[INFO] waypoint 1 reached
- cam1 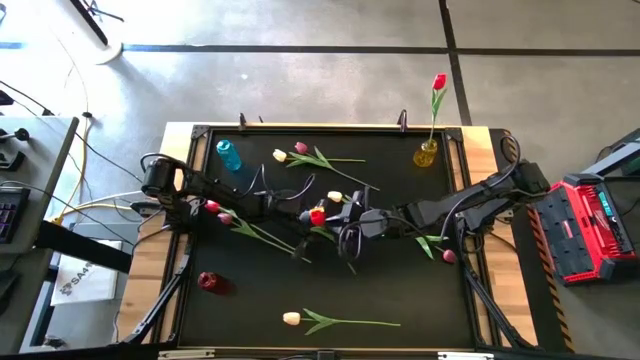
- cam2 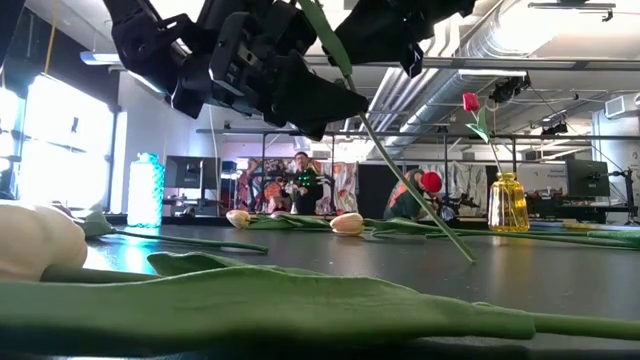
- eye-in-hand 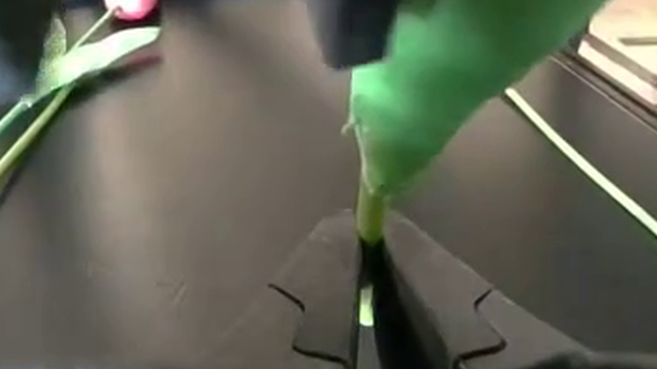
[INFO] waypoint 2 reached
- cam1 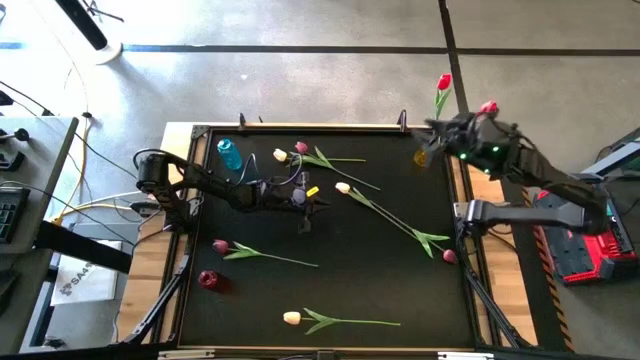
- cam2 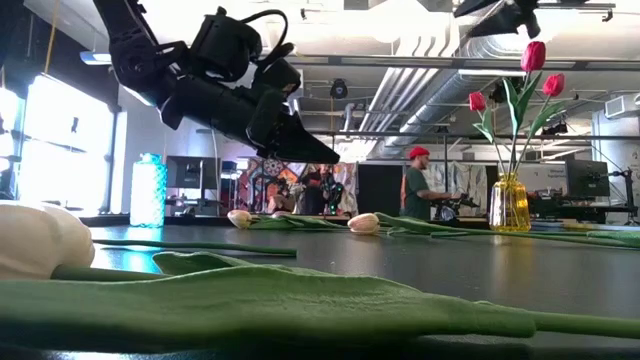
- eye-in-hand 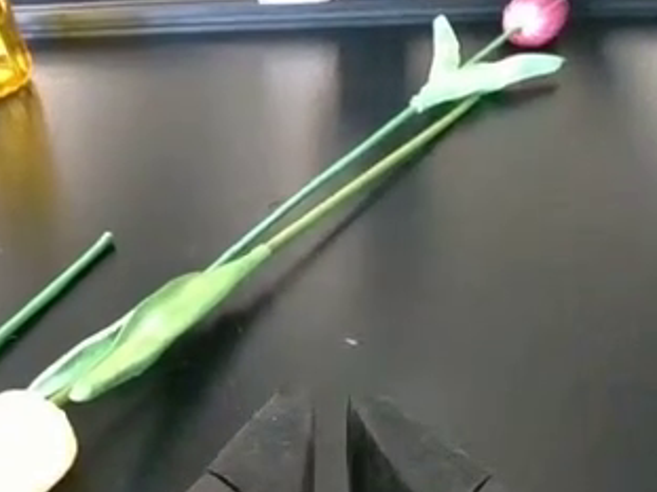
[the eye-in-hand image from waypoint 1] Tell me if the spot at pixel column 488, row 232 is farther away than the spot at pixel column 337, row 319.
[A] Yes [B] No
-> A
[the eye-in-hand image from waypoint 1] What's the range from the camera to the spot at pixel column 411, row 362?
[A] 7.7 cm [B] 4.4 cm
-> A
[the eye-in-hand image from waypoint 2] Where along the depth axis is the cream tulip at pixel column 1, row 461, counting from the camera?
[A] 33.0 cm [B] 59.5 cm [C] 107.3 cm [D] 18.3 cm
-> D
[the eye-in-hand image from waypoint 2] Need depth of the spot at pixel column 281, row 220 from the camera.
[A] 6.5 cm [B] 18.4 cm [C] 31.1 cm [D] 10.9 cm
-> C
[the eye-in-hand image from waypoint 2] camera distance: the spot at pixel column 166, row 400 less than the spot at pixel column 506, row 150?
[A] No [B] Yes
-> B
